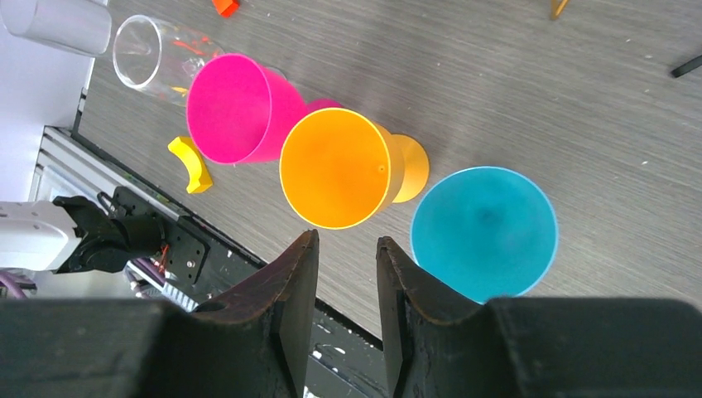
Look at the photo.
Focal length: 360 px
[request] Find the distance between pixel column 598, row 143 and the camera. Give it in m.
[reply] Approx. 0.325 m
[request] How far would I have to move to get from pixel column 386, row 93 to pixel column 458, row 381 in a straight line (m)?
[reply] Approx. 0.378 m
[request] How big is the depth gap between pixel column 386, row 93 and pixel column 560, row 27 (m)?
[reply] Approx. 0.067 m
